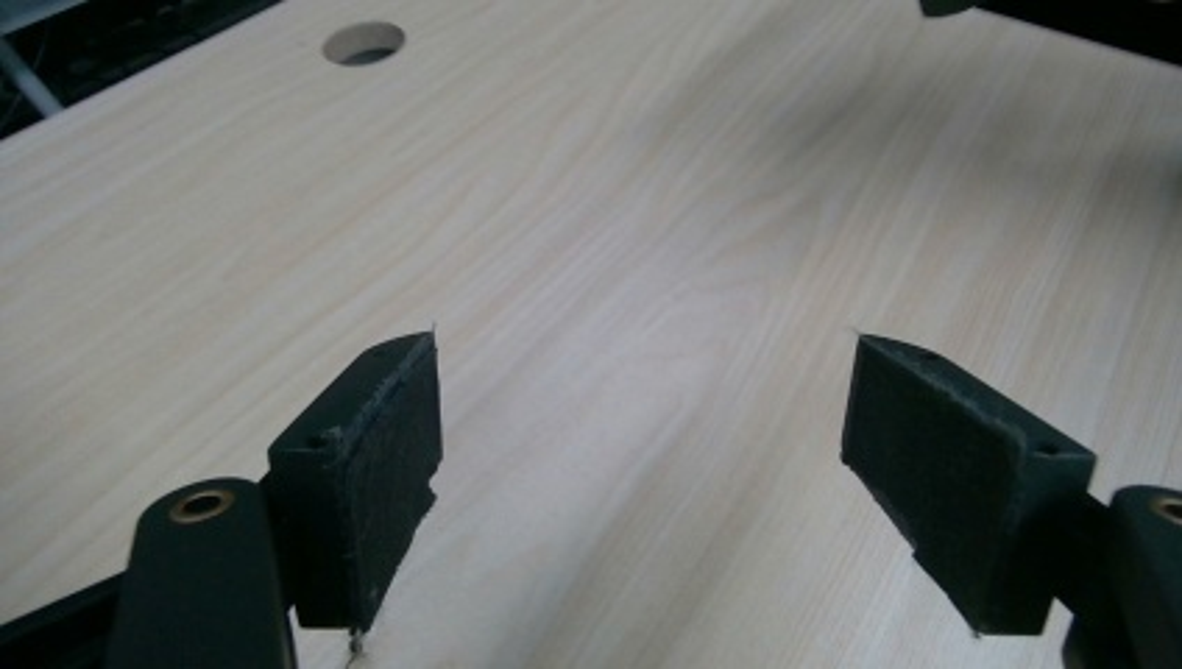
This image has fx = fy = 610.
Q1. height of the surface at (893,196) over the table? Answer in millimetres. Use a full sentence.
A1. Measured up from the table, the surface at (893,196) is at 0 millimetres.

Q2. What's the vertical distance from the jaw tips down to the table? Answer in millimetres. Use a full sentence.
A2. The tool tip's height over the table is 102 millimetres.

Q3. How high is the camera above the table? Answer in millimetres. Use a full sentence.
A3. The lens's height over the table is 200 millimetres.

